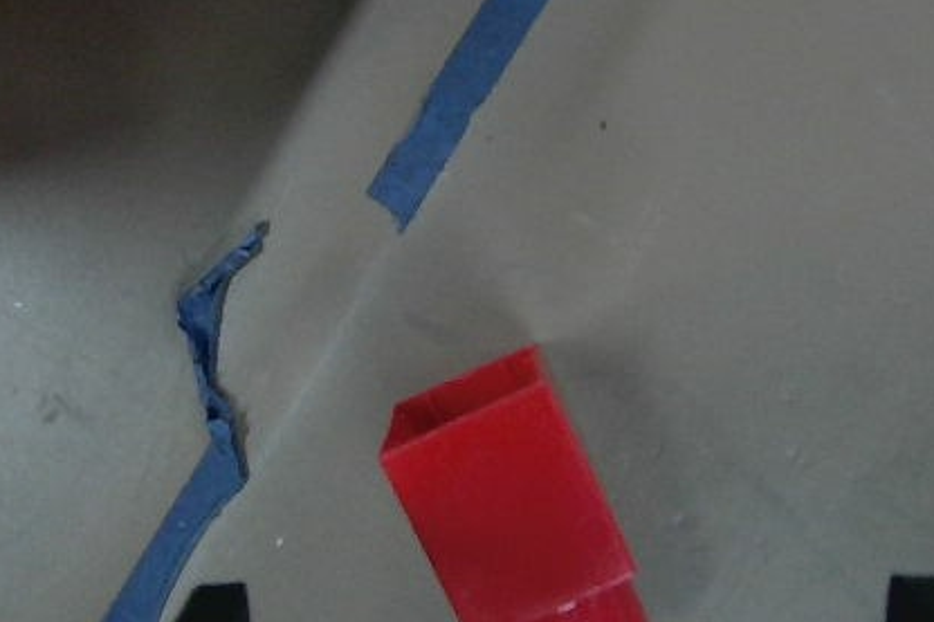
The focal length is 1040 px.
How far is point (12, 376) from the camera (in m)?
0.203
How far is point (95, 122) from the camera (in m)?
0.199
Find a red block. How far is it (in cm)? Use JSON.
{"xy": [483, 459], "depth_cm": 17.3}
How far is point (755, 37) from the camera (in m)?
0.198
